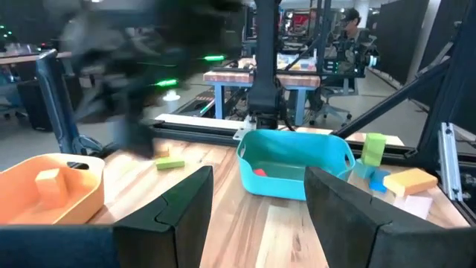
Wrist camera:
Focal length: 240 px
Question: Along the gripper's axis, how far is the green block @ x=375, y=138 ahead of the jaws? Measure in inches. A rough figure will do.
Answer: The green block @ x=375, y=138 is 14 inches ahead.

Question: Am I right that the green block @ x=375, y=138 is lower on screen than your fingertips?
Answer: No.

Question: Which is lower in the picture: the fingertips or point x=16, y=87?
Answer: In the picture, the fingertips appear lower than point x=16, y=87.

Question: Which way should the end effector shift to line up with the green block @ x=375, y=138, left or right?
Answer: It's right for the green block @ x=375, y=138.

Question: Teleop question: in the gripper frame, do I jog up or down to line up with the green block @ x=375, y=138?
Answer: Go down.

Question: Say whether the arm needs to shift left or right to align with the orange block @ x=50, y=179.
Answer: I'd say left.

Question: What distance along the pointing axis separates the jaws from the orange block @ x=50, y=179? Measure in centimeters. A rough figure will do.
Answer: Estimated 25 centimeters.

